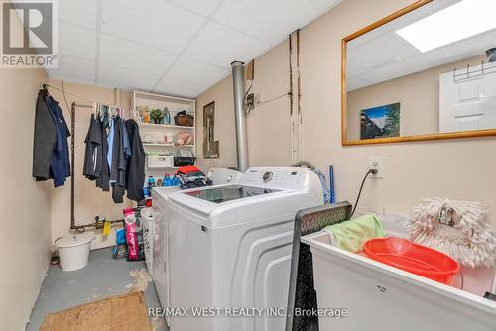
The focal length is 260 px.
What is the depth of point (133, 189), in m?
2.685
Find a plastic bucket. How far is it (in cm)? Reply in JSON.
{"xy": [73, 251], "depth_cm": 250.4}
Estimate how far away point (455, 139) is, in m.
1.272
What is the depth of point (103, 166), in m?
2.552
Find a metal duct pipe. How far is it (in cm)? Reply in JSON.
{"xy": [240, 114], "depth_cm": 238.4}
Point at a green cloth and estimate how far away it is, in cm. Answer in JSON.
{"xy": [356, 232], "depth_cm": 122.6}
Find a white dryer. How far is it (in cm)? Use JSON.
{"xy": [223, 175], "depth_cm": 219.7}
